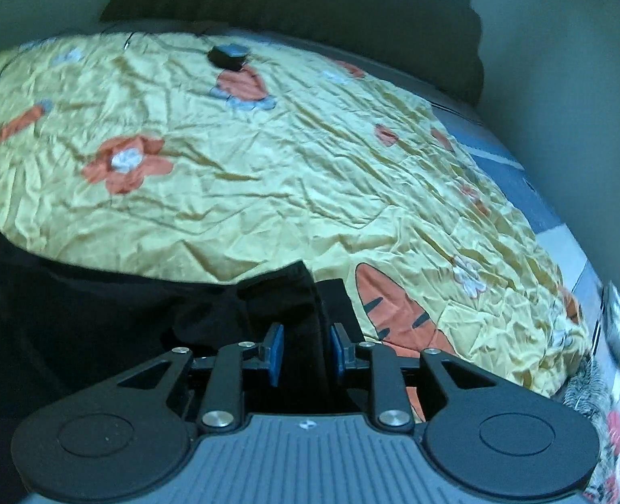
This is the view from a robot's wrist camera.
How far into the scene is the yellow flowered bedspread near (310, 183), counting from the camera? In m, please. 0.341 meters.
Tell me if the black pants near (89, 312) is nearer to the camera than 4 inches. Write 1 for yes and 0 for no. 0
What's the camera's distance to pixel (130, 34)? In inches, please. 18.1 inches.
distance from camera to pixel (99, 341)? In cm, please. 13.8 centimeters.
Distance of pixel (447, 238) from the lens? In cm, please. 38.5 centimeters.
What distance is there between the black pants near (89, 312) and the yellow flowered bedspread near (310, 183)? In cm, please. 26.6 centimeters.
